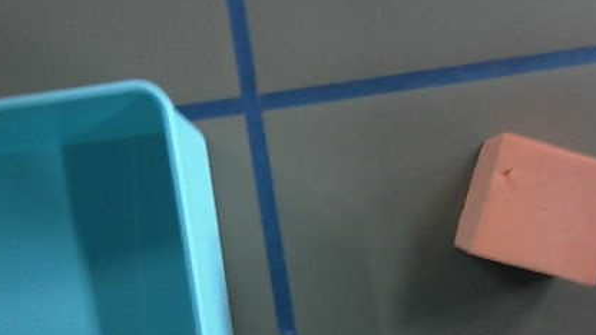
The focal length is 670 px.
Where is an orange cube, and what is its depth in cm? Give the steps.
Position in the image: (542, 208)
Edge pixels: (523, 267), (559, 147)
Apparent size = √((559 - 523)² + (267 - 147)²) = 125 px
True size ≈ 6.1 cm
Distance from the camera = focal length · true size / apparent size = 670 · 6.1 / 125 = 32.7 cm
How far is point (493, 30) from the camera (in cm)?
37.6
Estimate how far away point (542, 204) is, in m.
0.321
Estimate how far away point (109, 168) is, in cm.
37.6
